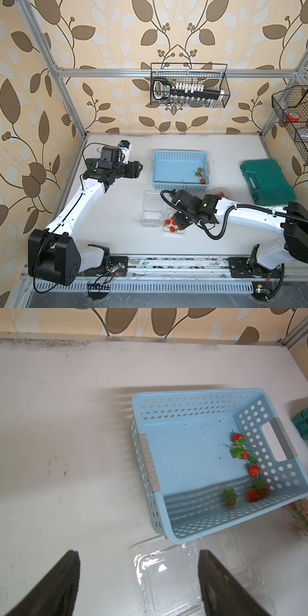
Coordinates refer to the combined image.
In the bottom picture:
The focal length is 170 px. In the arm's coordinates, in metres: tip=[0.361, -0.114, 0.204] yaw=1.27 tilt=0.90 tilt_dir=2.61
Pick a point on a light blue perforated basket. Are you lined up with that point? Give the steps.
Light blue perforated basket: pixel (194, 396)
Going straight down, the gripper lands at: (105, 546)
Error right in the image ≈ 0.135 m
Error up in the image ≈ 0.232 m
Image right, in the arm's axes = (cos(yaw), sin(yaw)) = (cos(1.27), sin(1.27)) = (0.296, 0.955)
Image up, in the arm's axes = (-sin(yaw), cos(yaw)) = (-0.955, 0.296)
Move = error right × image right + error up × image up = 0.135 × (0.296, 0.955) + 0.232 × (-0.955, 0.296) = (-0.182, 0.198) m
Goal = tip + move = (0.361, -0.114) + (-0.182, 0.198) = (0.179, 0.084) m
Length of the move = √((-0.182)² + 0.198²) = 0.269 m
Lined up (within 0.02 m)? 0.269 ≥ 0.02, so no
